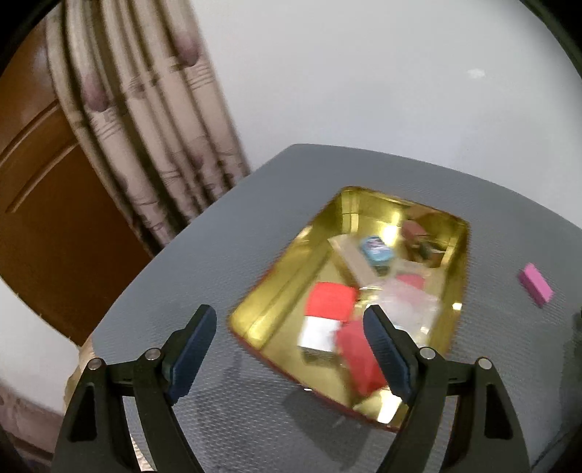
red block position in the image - (x=329, y=301)
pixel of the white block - (x=318, y=334)
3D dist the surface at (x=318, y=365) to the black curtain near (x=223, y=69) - No black curtain in view.
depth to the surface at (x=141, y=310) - 26.3 centimetres.
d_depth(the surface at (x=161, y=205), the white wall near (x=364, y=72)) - 26.4 centimetres.
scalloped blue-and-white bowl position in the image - No scalloped blue-and-white bowl in this image.
